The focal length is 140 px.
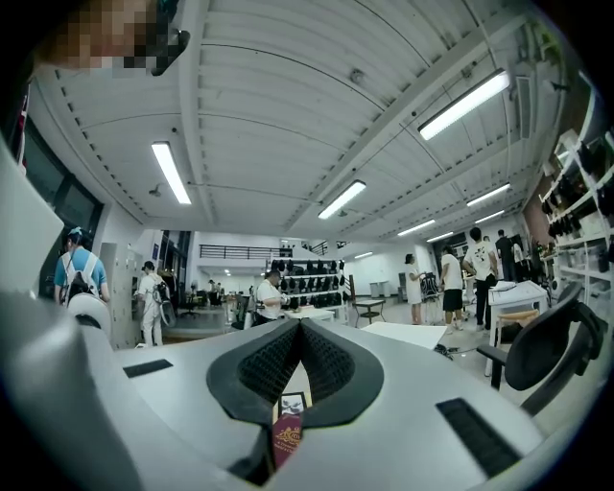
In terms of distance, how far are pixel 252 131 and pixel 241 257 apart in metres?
4.412

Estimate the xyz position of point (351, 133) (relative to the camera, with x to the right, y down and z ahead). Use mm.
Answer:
(577, -1408, 1493)

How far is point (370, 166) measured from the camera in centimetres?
203.7

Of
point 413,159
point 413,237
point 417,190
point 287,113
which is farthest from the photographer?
point 413,237

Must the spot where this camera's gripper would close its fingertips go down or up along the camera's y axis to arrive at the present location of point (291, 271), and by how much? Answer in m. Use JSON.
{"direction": "down", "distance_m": 0.514}

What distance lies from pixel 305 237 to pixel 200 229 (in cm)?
285.1

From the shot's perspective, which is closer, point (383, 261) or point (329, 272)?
point (329, 272)

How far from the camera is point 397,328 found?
1054 millimetres

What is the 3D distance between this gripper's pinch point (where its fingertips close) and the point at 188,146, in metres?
2.050

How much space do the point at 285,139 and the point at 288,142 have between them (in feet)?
0.183

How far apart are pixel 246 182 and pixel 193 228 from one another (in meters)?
2.080

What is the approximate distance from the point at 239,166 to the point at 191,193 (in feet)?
4.138

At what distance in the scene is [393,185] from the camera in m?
2.516

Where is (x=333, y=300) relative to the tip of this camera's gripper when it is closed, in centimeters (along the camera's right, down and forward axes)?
(71.6, 128.3, 337.9)

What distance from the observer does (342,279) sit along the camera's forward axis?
3.767 metres

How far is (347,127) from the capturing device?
1.405m

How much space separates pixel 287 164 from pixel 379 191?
1938mm

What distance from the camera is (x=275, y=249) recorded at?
5442 millimetres

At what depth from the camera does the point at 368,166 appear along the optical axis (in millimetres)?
2044

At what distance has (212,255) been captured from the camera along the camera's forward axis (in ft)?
15.742

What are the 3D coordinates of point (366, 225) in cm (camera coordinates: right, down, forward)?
(190.9, -66.1, 426.4)

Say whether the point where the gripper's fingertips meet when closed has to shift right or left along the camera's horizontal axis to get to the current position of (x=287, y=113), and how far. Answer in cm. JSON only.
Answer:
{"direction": "left", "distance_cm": 18.0}

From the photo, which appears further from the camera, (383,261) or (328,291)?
(383,261)

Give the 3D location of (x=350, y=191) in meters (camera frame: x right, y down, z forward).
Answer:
(0.694, -0.853, 2.082)

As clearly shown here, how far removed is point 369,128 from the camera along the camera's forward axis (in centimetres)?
137.6

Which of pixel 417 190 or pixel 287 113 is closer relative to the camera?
pixel 287 113

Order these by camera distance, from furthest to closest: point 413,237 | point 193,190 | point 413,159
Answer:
point 413,237 > point 193,190 > point 413,159
